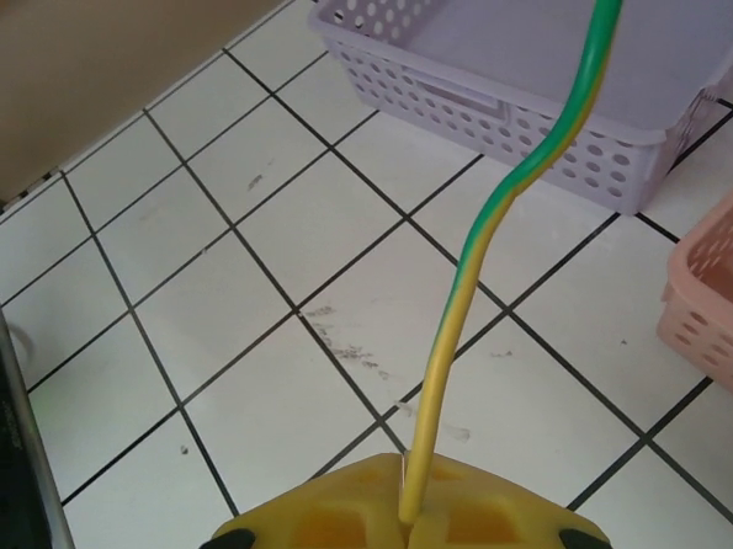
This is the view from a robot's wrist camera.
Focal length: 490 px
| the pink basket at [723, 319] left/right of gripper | Right. |
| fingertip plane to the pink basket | 9 centimetres. |
